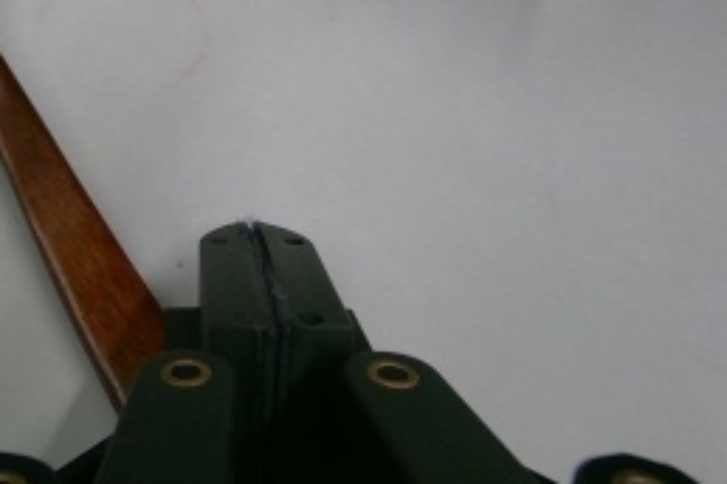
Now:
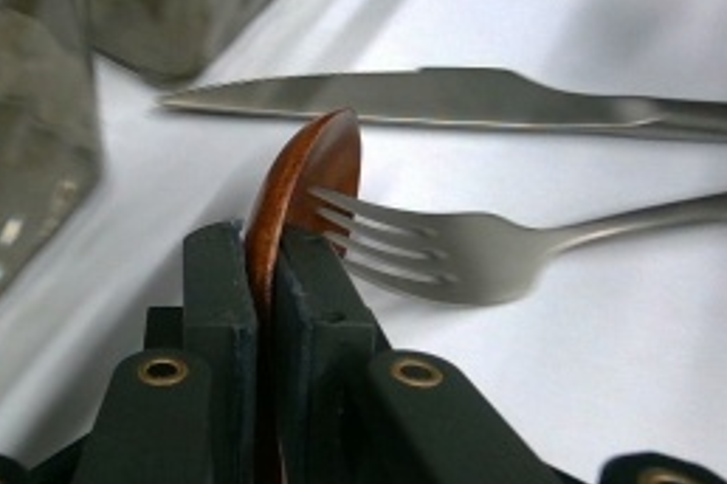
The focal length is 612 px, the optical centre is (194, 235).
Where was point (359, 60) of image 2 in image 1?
out of view
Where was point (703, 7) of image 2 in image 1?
out of view
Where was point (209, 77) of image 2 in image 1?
out of view
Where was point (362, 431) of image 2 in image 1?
on the gripper
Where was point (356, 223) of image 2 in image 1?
out of view
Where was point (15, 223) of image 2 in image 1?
out of view
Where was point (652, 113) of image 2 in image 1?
out of view
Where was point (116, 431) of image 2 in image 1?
on the gripper
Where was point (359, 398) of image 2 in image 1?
on the gripper
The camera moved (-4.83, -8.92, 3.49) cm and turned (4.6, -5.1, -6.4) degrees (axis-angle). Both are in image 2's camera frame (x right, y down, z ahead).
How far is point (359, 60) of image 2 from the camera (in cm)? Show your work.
Match in image 1: out of view, so can't triangulate
Depth by eye ≈ 16.6 cm
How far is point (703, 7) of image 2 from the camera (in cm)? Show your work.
Match in image 1: out of view, so can't triangulate
Depth by eye ≈ 18.3 cm
